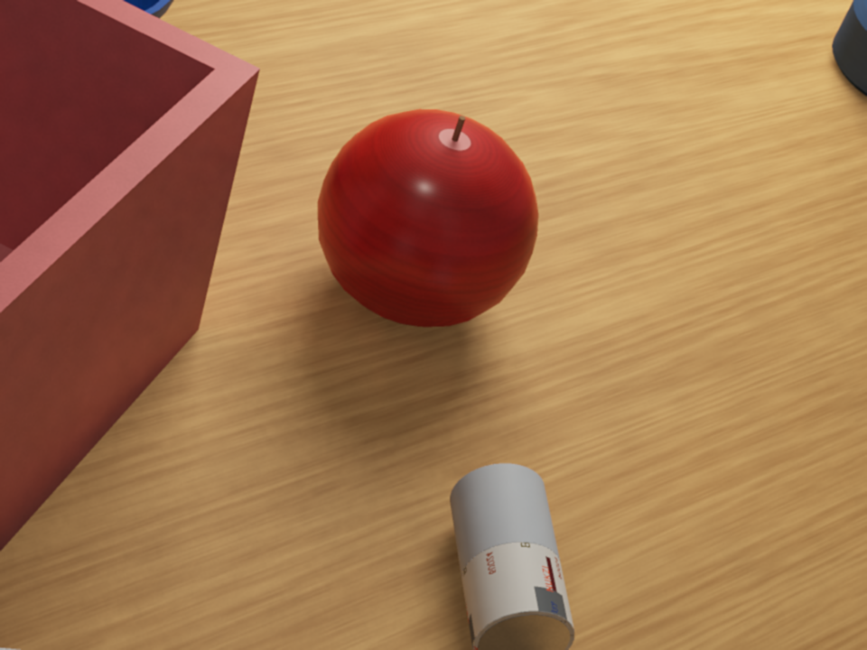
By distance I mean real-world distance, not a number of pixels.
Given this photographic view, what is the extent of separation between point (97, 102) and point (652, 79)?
0.35 m

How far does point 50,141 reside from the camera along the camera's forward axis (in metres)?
0.58

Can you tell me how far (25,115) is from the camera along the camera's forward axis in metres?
0.58

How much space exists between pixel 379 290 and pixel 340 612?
4.98 inches

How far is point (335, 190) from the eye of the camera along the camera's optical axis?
0.61m

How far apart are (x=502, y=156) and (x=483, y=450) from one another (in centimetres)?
10.8

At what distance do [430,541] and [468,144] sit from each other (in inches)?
5.72

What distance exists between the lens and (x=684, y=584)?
0.59 m

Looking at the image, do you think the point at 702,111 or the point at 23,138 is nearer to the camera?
the point at 23,138

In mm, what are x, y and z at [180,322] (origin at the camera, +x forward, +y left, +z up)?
(591, 89, 1)

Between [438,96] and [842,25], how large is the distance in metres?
0.24

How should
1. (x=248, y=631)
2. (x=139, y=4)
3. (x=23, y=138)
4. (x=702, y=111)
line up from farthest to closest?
(x=702, y=111) → (x=139, y=4) → (x=23, y=138) → (x=248, y=631)

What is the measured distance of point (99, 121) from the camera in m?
0.56

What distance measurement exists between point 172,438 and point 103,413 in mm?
30

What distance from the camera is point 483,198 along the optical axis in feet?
1.97

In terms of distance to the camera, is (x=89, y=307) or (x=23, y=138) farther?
(x=23, y=138)

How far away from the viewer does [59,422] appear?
0.52m

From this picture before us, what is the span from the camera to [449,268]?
601mm

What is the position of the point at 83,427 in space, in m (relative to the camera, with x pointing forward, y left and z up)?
(0.544, 0.114, -0.033)

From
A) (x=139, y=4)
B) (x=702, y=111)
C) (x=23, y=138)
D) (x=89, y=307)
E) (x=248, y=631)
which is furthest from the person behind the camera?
(x=702, y=111)

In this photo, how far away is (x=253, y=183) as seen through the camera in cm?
68.6

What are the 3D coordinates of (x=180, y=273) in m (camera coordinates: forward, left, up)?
(0.563, 0.085, 0.017)

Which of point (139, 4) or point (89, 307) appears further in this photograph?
point (139, 4)
